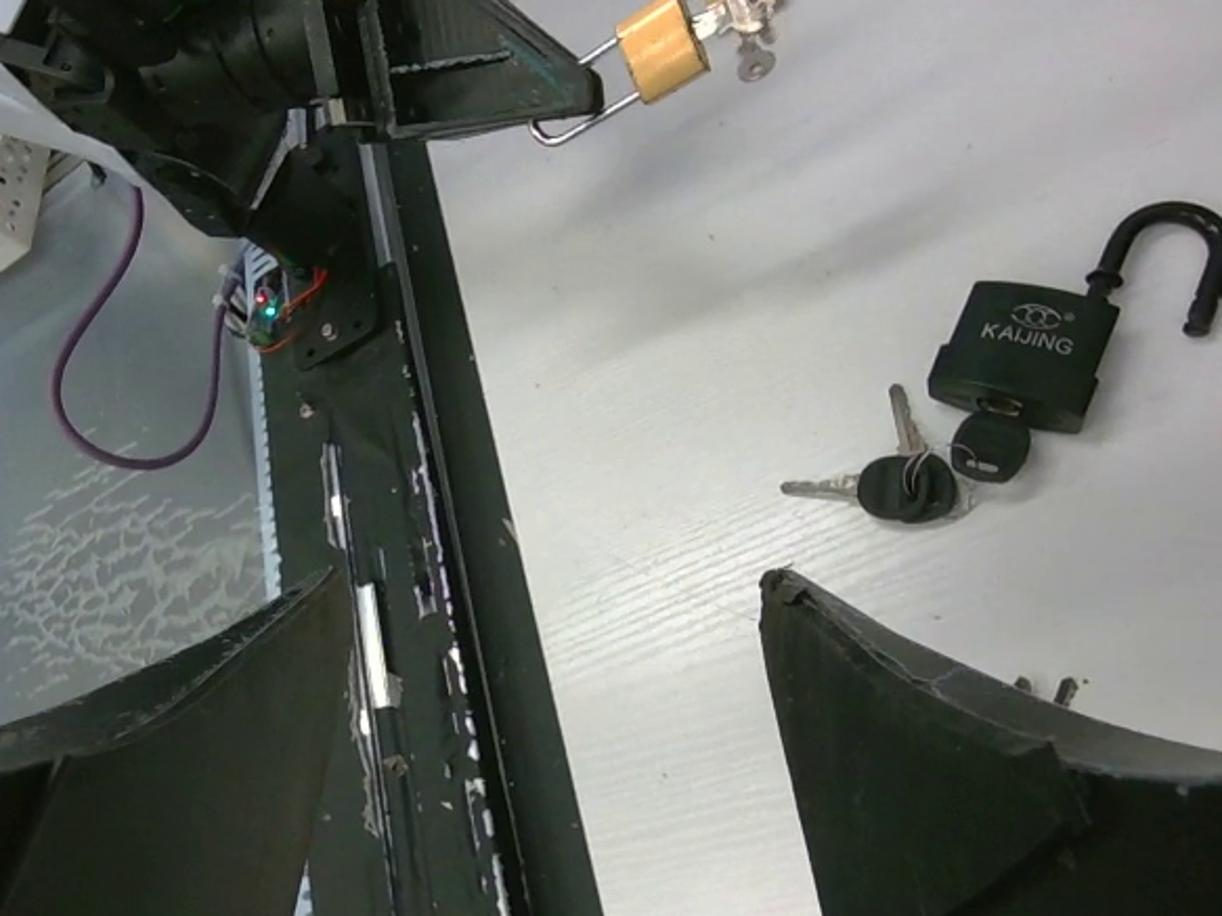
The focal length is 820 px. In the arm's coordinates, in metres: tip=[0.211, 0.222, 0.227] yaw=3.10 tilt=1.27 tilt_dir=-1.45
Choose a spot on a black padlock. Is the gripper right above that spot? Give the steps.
Black padlock: pixel (1023, 353)
Going straight down, the gripper lands at: (805, 696)
Error right in the image: about 0.099 m
Error up in the image: about 0.118 m
Image right, in the arm's axes = (cos(yaw), sin(yaw)) = (cos(3.10), sin(3.10)) = (-0.999, 0.042)
Image up, in the arm's axes = (-sin(yaw), cos(yaw)) = (-0.042, -0.999)
Move = error right * image right + error up * image up = 0.099 * (-0.999, 0.042) + 0.118 * (-0.042, -0.999) = (-0.104, -0.114) m
Target = tip + move = (0.211, 0.222) + (-0.104, -0.114) = (0.107, 0.108) m
Length of the move = sqrt((-0.104)^2 + (-0.114)^2) = 0.154 m
Lined up (within 0.02 m)? 0.154 >= 0.02, so no
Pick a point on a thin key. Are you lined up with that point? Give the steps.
Thin key: pixel (908, 432)
Going straight down, the gripper lands at: (805, 696)
Error right in the image: about 0.054 m
Error up in the image: about 0.105 m
Image right, in the arm's axes = (cos(yaw), sin(yaw)) = (cos(3.10), sin(3.10)) = (-0.999, 0.042)
Image up, in the arm's axes = (-sin(yaw), cos(yaw)) = (-0.042, -0.999)
Move = error right * image right + error up * image up = 0.054 * (-0.999, 0.042) + 0.105 * (-0.042, -0.999) = (-0.058, -0.103) m
Target = tip + move = (0.211, 0.222) + (-0.058, -0.103) = (0.153, 0.119) m
Length of the move = sqrt((-0.058)^2 + (-0.103)^2) = 0.118 m
Lined up (within 0.02 m)? 0.118 >= 0.02, so no
